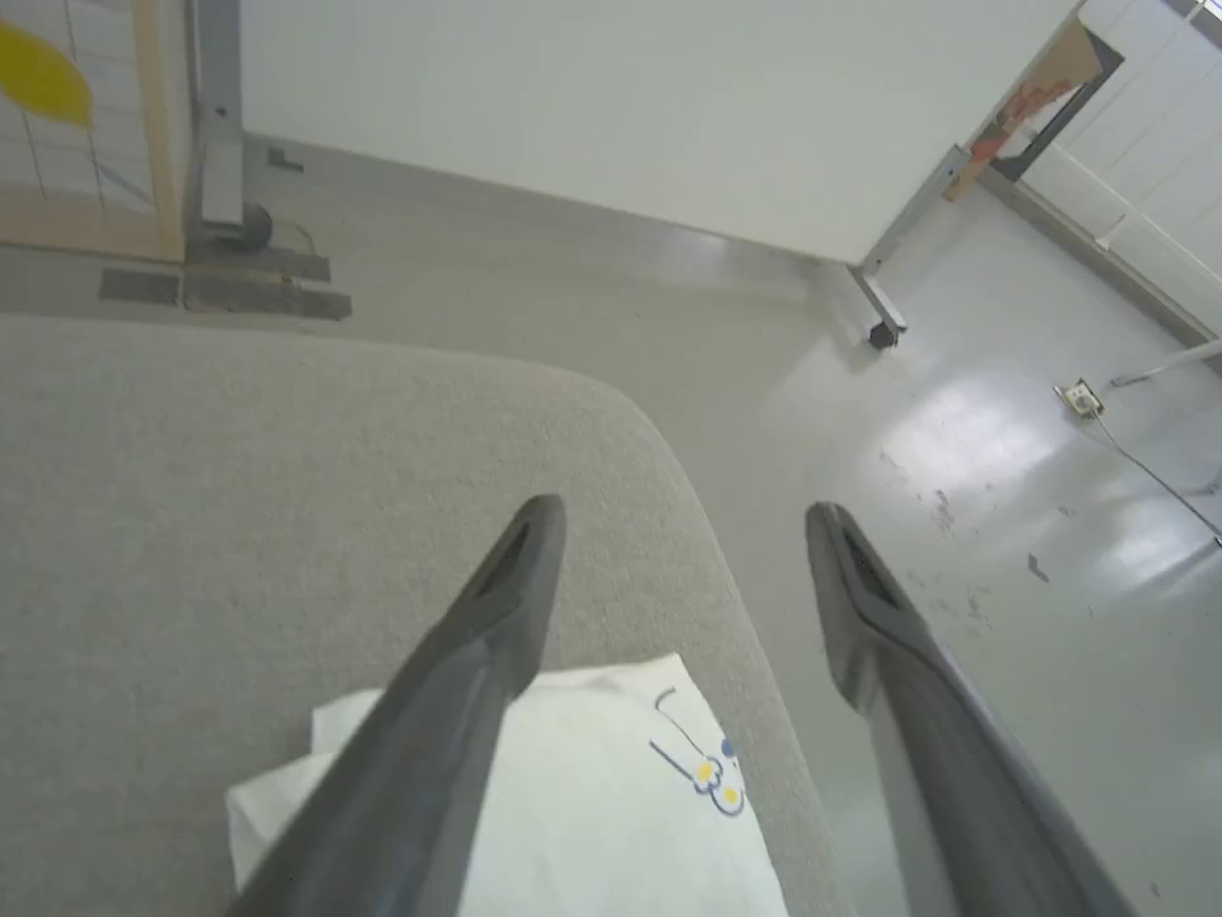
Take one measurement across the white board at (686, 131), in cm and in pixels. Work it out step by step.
True size: about 112.8 cm
Edge pixels: (247, 131), (975, 131)
Size in pixels = 975 - 247 = 728 px
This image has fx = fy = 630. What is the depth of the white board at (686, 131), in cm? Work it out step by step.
Depth = focal length * true size / size in pixels = 630 * 112.8 / 728 = 97.6 cm
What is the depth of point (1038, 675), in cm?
90.9
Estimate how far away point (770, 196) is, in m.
1.080
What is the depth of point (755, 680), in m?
0.293
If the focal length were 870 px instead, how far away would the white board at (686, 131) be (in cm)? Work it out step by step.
Depth = focal length * true size / size in pixels = 870 * 112.8 / 728 = 134.8 cm
